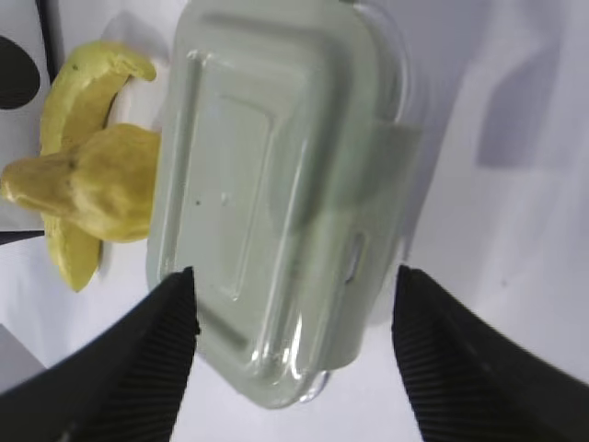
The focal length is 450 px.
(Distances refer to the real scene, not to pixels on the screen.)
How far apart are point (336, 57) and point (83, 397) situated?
0.102 meters

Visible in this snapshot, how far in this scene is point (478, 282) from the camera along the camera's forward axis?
0.166 m

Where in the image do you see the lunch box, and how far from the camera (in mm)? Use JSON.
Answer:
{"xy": [275, 166], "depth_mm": 145}

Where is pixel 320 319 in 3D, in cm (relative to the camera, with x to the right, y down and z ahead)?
(0.8, 3.7, 14.4)

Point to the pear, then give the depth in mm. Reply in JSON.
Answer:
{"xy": [93, 183], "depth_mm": 234}

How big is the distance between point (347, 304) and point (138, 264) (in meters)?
0.218

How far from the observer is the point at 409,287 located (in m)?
0.105

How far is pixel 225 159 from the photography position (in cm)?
16.1

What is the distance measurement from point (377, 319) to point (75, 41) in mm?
312

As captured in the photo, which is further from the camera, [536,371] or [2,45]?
[2,45]

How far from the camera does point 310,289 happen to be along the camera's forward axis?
0.469 feet

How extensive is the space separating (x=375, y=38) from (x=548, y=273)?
0.314 ft

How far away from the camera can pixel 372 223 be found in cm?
13.7

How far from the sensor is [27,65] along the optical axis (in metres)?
0.344

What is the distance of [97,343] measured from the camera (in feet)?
0.270

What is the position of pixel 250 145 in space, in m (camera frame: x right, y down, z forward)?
(-0.015, -0.020, 0.152)

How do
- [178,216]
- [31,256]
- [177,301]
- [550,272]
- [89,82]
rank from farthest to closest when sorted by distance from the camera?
[31,256] > [89,82] > [178,216] > [550,272] > [177,301]

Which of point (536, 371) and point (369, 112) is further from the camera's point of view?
point (369, 112)

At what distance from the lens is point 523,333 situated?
6.22 inches
